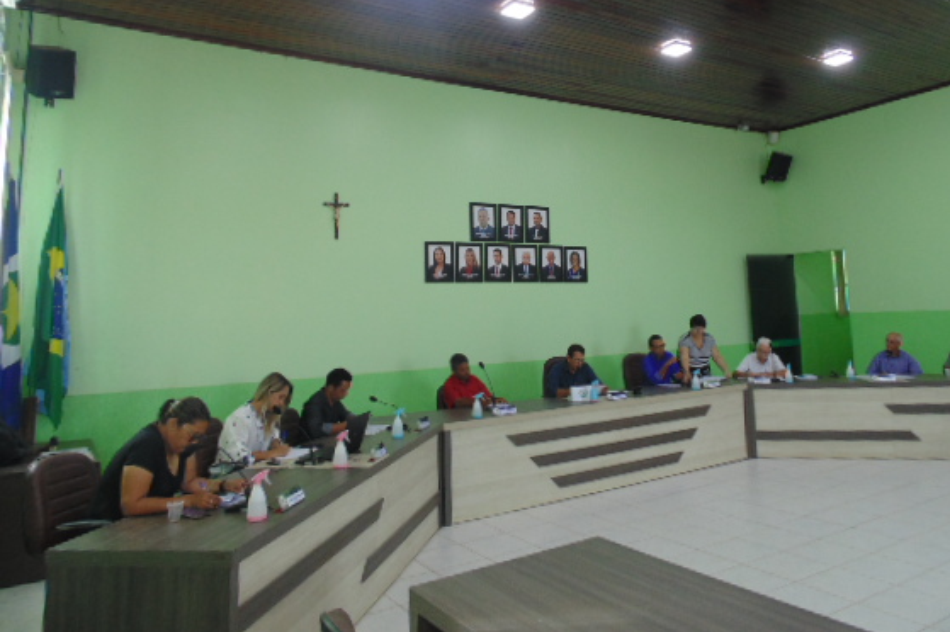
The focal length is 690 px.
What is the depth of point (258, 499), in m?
2.873
